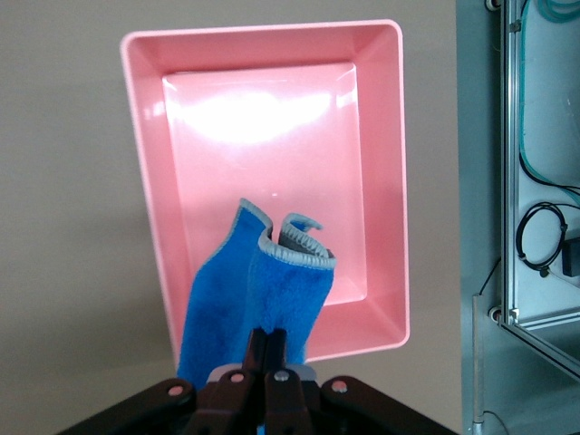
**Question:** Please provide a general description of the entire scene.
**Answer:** A black robotic gripper at the bottom of the view holds a blue item with pale edging over a pink bin resting on a plain greyish-beige surface. To the right, beyond the edge of that surface, there is a metal-framed structure with black and teal cables.

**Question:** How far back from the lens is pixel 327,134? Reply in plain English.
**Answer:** I'd estimate 414 mm.

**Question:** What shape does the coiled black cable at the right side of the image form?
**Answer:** The coiled black cable forms a roughly circular loop.

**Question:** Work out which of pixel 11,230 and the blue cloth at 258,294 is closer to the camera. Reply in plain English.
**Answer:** The blue cloth at 258,294 is nearer the lens.

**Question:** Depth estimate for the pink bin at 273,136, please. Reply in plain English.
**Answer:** Roughly 404 mm from the viewpoint.

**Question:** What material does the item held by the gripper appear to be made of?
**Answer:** Soft, fluffy fabric

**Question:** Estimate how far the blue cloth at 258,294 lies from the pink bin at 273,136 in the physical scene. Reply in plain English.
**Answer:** About 275 mm.

